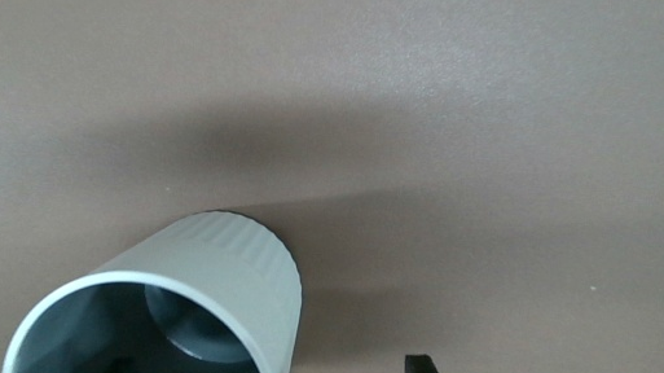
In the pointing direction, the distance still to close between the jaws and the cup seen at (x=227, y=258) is 0.7 inches.
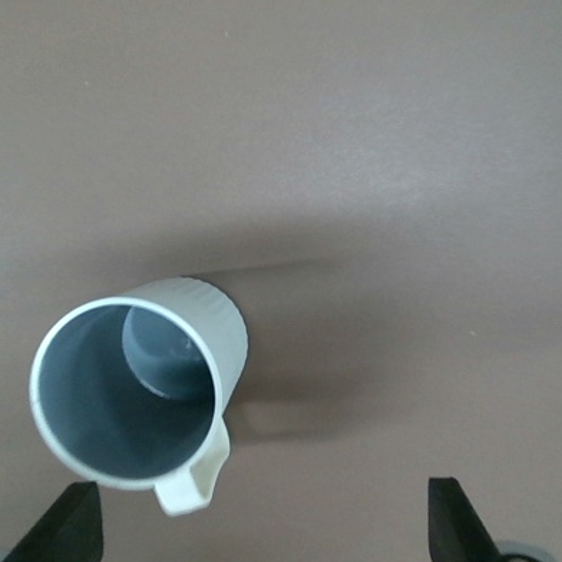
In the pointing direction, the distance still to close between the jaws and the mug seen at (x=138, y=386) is 6.5 inches.
